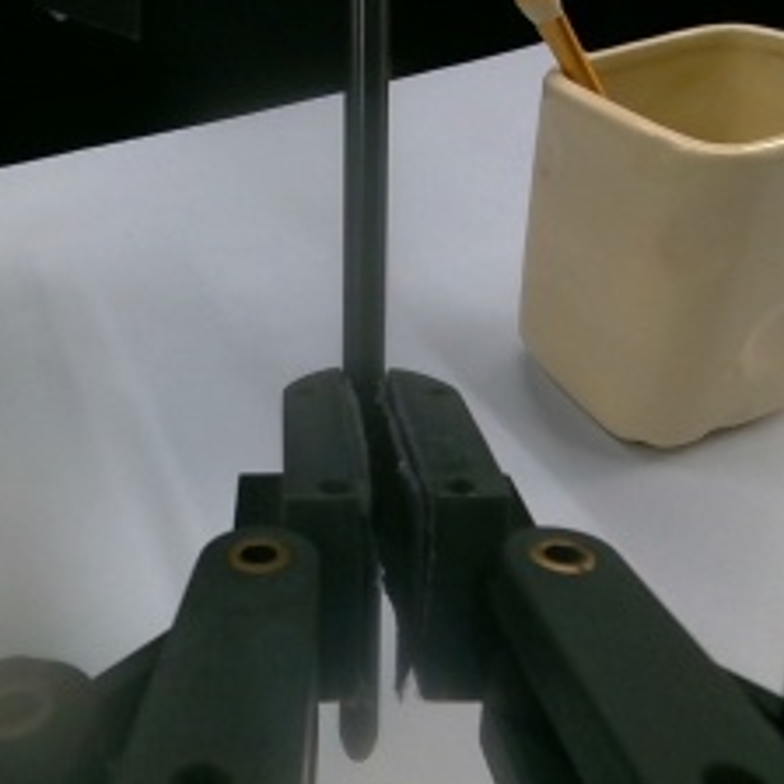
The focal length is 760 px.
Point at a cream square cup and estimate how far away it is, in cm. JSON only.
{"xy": [722, 173], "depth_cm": 18.5}
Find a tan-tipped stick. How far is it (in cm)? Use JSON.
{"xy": [572, 61], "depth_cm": 22.8}
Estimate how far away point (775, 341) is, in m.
0.23
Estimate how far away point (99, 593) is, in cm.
23.8
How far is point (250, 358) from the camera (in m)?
0.32
